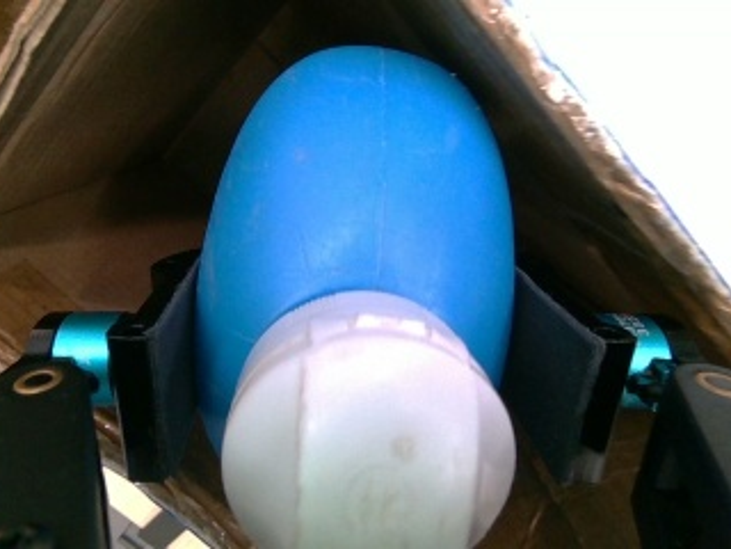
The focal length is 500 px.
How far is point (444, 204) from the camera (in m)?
0.083
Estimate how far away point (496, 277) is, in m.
0.087
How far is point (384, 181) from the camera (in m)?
0.082
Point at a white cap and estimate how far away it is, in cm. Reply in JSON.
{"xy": [368, 444], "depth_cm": 5.6}
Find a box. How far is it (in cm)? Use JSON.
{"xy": [60, 193], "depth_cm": 14.0}
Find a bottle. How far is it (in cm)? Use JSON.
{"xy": [359, 264], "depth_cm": 7.8}
